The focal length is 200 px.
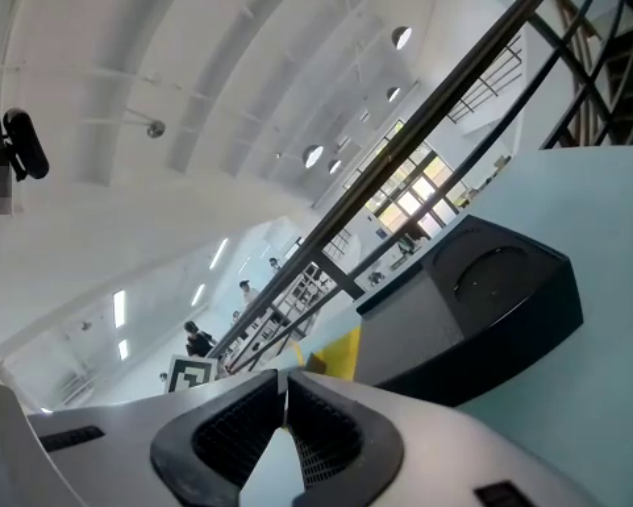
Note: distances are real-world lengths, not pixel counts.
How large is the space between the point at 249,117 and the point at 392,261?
663.8 centimetres

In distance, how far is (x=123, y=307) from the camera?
2372mm

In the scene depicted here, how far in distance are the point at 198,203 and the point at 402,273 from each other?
3.50 metres

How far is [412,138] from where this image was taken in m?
0.58

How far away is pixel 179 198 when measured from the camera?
2.70 meters

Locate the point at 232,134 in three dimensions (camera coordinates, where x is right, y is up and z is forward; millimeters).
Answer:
(-1608, 2439, 3520)

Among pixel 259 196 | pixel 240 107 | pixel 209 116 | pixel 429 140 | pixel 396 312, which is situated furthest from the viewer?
pixel 429 140

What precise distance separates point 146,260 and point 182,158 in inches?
84.01

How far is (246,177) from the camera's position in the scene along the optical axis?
15.847 feet

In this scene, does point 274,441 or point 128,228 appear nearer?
point 274,441

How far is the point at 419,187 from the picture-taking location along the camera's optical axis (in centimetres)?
720.2

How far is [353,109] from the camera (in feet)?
19.29

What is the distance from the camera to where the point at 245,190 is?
175.36 inches

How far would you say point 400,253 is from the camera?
7669mm

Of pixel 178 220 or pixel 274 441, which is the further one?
pixel 178 220

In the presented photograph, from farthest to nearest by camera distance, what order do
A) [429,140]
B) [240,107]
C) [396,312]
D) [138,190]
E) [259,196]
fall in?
[429,140] → [259,196] → [240,107] → [138,190] → [396,312]

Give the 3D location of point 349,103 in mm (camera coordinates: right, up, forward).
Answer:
(1167, 4750, 5677)

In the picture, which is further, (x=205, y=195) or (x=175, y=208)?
(x=205, y=195)

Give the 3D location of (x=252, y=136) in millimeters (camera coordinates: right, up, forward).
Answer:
(-1340, 2632, 3976)

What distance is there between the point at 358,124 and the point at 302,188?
2931 mm

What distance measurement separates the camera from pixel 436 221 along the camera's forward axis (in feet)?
23.95

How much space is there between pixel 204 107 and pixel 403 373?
3.86 m

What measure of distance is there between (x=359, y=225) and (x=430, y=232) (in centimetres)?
282.0
